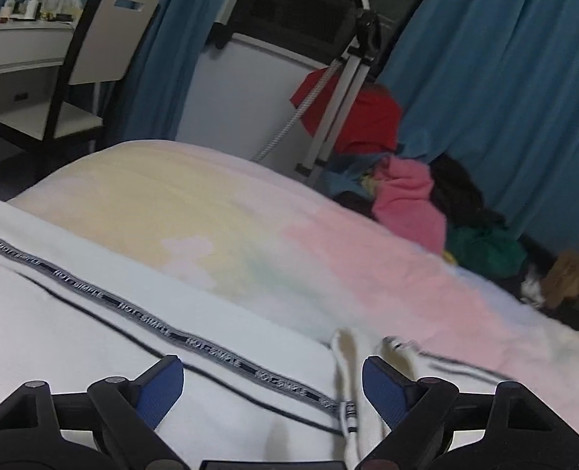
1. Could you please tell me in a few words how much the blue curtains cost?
Sorry, a photo can't show that.
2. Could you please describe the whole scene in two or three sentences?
A bed with a pale, softly multicoloured sheet fills much of the view, with a white cover with dark stripes in front of it. Some crumpled fabrics in red, pink, black and green lie towards the back, near blue curtains and a metal pole or stand. Two black gripper fingers show at the bottom edge, and part of a chair is at the upper left.
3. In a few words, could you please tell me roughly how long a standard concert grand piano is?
About 2.7 metres.
4. Is it the chair seen at column 83, row 78 or the surface at column 336, row 20 that's closer to the camera?
chair seen at column 83, row 78
5. For the log: distance between the chair seen at column 83, row 78 and the surface at column 336, row 20? I need it in cm.
116
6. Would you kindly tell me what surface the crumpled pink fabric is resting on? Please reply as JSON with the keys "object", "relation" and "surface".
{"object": "crumpled pink fabric", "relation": "on", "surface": "bed"}
